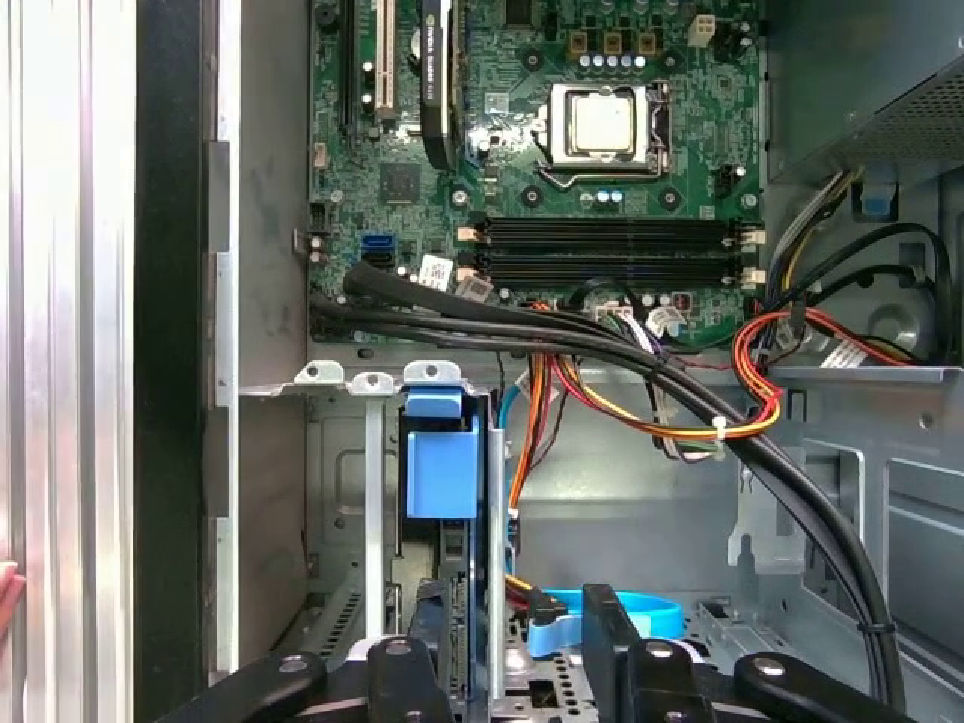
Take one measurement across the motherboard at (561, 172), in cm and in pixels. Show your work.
Actual size ≈ 24.4 cm
Endpoints: (309, 172), (758, 172)
Apparent size = 758 − 309 = 449 px
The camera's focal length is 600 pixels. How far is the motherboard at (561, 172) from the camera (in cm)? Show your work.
Distance = focal length × actual size ÷ apparent size = 600 × 24.4 ÷ 449 = 32.6 cm
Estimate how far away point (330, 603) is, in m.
0.30
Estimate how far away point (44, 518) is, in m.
0.34
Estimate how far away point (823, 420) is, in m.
0.27
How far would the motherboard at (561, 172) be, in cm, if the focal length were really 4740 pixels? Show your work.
Distance = focal length × actual size ÷ apparent size = 4740 × 24.4 ÷ 449 = 257.6 cm
